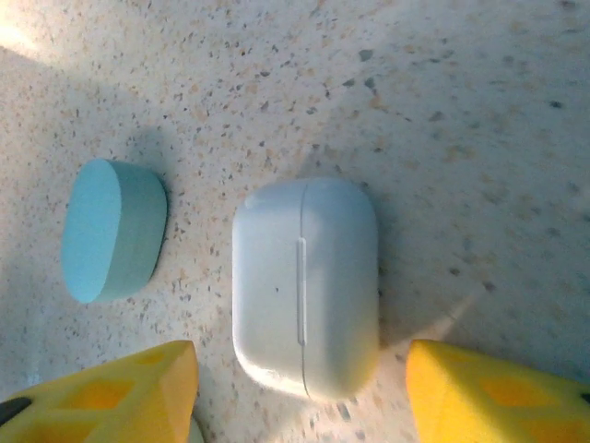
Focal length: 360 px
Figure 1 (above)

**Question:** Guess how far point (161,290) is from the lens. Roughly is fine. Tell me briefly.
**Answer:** Point (161,290) lies at roughly 15 centimeters from the camera.

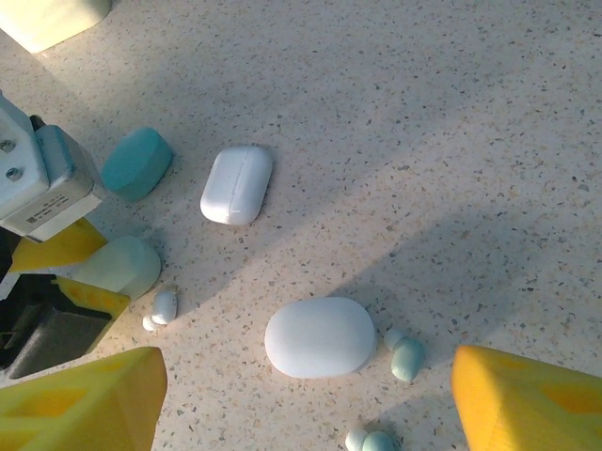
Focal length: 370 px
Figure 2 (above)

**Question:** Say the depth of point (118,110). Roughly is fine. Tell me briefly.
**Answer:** The camera is separated from point (118,110) by 35 centimeters.

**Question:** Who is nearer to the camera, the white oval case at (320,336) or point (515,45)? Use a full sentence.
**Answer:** In this photo, of the white oval case at (320,336) and point (515,45), the one closer to the camera is the white oval case at (320,336).

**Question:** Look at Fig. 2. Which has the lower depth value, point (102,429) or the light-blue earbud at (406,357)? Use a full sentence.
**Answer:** From the camera's viewpoint, the closer of point (102,429) and the light-blue earbud at (406,357) is point (102,429).

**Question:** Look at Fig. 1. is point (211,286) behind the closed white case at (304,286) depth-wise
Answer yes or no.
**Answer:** yes

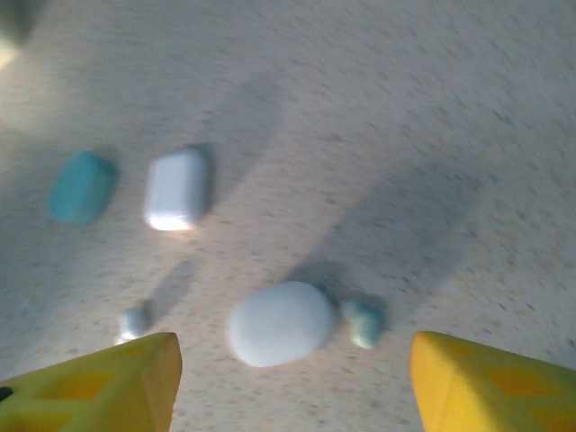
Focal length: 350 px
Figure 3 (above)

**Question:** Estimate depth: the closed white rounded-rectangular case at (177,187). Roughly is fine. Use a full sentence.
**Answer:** The camera is separated from the closed white rounded-rectangular case at (177,187) by 24 centimeters.

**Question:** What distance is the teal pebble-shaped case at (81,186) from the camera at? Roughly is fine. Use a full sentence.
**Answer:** The distance between the lens and the teal pebble-shaped case at (81,186) is 27 centimeters.

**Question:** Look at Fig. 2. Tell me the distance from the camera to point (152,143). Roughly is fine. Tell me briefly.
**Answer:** Looking through the camera, point (152,143) is about 28 centimeters away.

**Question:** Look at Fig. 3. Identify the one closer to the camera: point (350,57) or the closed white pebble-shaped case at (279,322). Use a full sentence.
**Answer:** In the comparison between point (350,57) and the closed white pebble-shaped case at (279,322), the closer to the camera is the closed white pebble-shaped case at (279,322).

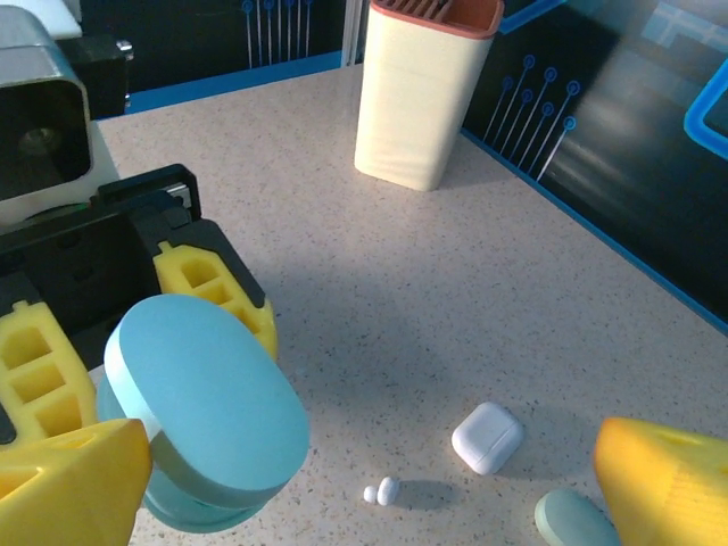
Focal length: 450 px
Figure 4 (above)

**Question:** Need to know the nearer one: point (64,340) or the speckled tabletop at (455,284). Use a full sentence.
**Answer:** Comparing how far point (64,340) and the speckled tabletop at (455,284) are from the camera, the nearer is point (64,340).

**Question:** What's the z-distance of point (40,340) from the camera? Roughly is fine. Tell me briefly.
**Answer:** Along the camera's viewing axis, point (40,340) is 12 centimeters out.

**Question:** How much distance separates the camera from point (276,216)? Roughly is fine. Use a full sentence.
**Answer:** In this image, the depth of point (276,216) is roughly 52 centimeters.

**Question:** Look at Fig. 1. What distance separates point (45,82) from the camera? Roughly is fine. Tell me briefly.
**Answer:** The camera depth at point (45,82) is 22 centimeters.

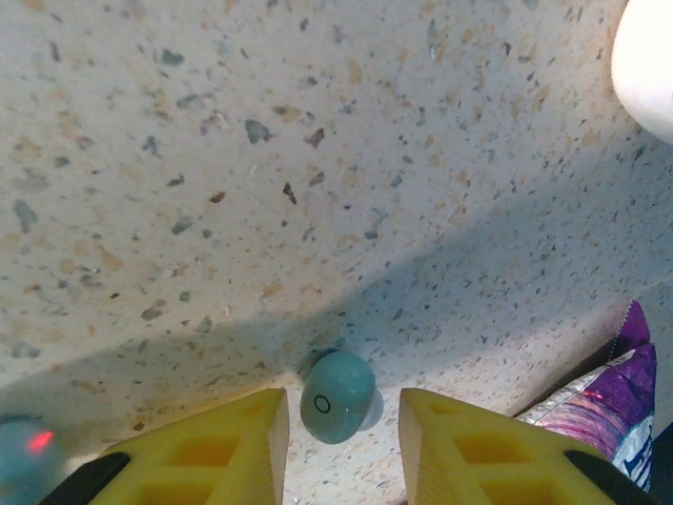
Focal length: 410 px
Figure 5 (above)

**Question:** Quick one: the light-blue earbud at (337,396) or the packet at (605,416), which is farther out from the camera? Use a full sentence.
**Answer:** Of the packet at (605,416) and the light-blue earbud at (337,396), the one farther from the camera is the packet.

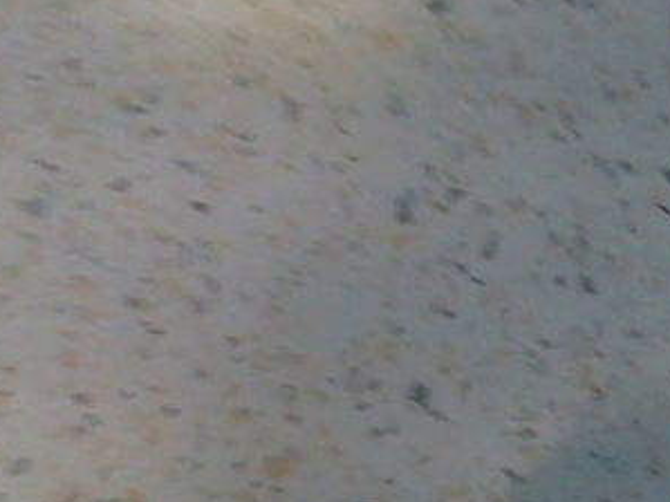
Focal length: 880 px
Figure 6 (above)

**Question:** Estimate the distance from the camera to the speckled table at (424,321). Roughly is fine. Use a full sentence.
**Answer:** The speckled table at (424,321) is at a depth of 15 centimeters.

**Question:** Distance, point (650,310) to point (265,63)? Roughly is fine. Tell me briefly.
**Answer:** Going straight from point (650,310) to point (265,63) covers 8 centimeters.

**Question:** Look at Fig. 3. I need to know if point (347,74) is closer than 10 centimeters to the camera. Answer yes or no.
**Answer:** no

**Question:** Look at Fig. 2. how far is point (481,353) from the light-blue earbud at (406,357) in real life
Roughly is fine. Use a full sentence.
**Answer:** The straight-line distance between the light-blue earbud at (406,357) and point (481,353) is 11 centimeters.

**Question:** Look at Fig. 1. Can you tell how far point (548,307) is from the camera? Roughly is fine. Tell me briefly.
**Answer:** The depth of point (548,307) is 8 centimeters.

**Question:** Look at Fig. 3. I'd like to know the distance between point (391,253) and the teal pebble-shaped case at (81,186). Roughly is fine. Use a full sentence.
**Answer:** The vector from point (391,253) to the teal pebble-shaped case at (81,186) has a length of 23 centimeters.

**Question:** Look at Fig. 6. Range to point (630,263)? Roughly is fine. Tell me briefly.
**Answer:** The distance from the camera to point (630,263) is 16 centimeters.

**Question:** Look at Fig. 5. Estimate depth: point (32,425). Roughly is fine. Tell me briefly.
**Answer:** The distance between the lens and point (32,425) is 7 centimeters.

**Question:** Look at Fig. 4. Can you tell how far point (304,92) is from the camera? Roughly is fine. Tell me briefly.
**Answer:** Point (304,92) appears at a camera distance of 70 centimeters.

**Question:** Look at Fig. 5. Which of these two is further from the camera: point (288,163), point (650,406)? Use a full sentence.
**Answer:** Measured from the camera, the farther of point (288,163) and point (650,406) is point (650,406).

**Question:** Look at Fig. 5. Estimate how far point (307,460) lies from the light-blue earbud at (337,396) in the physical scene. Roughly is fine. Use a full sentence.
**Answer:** A string stretched from the light-blue earbud at (337,396) to point (307,460) would measure 4 centimeters.

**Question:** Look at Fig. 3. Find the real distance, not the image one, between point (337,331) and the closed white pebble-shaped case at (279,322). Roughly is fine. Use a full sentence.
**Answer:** The actual distance between point (337,331) and the closed white pebble-shaped case at (279,322) is close to 4 centimeters.

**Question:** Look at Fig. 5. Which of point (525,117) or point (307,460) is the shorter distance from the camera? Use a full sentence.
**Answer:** Of point (525,117) and point (307,460), nearest the camera position is point (525,117).

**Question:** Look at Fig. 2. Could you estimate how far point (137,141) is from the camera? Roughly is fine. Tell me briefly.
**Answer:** The distance from the camera to point (137,141) is 29 centimeters.

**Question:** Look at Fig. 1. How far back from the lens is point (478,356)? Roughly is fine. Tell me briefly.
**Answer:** Point (478,356) lies at roughly 8 centimeters from the camera.

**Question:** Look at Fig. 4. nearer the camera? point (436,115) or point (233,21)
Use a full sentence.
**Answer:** Of point (436,115) and point (233,21), the one in front from the camera's view is point (436,115).

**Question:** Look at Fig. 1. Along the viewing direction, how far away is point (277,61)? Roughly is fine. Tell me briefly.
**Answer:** In camera coordinates, point (277,61) has a depth of 12 centimeters.

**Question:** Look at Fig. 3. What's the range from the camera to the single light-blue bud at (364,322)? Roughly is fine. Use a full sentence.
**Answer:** In camera coordinates, the single light-blue bud at (364,322) has a depth of 19 centimeters.

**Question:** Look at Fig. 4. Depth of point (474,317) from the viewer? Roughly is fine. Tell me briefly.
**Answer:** Along the camera's viewing axis, point (474,317) is 46 centimeters out.

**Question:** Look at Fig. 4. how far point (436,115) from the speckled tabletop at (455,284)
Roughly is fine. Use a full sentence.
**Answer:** Measured point to point, point (436,115) and the speckled tabletop at (455,284) are 19 centimeters apart.

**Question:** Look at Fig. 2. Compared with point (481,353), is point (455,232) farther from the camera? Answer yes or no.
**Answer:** yes

